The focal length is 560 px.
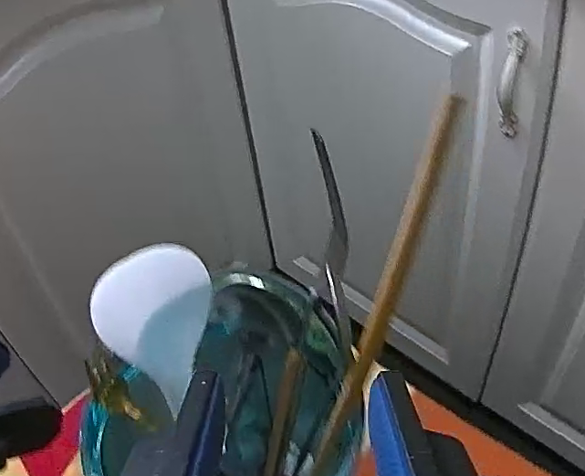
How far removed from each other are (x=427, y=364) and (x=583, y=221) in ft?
1.405

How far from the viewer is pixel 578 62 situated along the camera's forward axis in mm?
408

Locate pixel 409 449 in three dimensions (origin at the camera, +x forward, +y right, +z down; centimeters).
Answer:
(9.2, 2.0, 3.7)

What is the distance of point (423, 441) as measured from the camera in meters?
0.094

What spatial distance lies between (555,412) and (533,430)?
5.9 centimetres

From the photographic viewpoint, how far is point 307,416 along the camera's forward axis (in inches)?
9.72

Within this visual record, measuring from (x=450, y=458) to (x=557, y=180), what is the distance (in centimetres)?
47.0

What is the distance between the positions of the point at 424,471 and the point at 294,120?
27.44 inches

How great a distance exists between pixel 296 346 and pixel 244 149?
66.2 centimetres

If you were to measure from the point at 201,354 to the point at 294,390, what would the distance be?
0.046 metres

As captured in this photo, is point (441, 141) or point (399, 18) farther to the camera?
point (399, 18)

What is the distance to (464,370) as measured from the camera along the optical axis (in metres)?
0.794

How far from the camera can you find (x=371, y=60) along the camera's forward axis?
22.92 inches

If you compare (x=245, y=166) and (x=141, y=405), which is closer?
(x=141, y=405)

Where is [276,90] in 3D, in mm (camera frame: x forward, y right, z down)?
(745, -21, -199)

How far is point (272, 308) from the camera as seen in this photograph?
0.763 feet

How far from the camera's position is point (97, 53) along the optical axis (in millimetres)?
613

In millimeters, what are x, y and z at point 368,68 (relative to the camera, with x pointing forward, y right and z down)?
(594, 83, -185)

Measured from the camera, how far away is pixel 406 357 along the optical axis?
2.971 feet

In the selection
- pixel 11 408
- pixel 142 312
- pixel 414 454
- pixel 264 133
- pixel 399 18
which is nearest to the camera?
pixel 414 454

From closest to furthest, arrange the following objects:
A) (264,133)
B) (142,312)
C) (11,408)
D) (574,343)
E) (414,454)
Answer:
1. (414,454)
2. (11,408)
3. (142,312)
4. (574,343)
5. (264,133)

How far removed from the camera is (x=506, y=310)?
653mm

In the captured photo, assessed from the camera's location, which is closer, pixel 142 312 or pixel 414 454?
pixel 414 454
